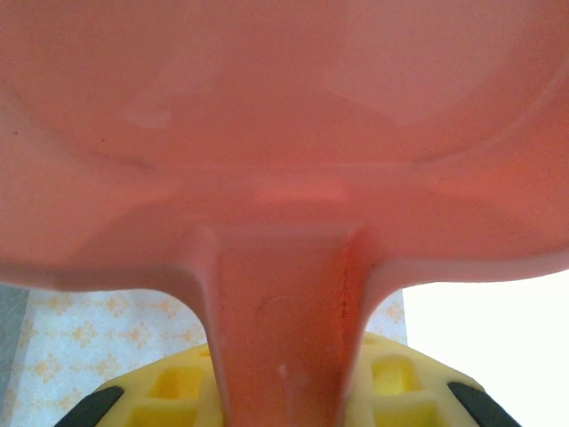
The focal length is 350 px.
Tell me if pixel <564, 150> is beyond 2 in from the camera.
yes

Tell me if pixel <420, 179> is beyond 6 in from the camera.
no

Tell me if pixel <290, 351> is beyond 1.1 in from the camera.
yes

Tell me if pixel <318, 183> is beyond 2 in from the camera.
yes

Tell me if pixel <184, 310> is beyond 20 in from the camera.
yes

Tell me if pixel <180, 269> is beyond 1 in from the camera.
yes

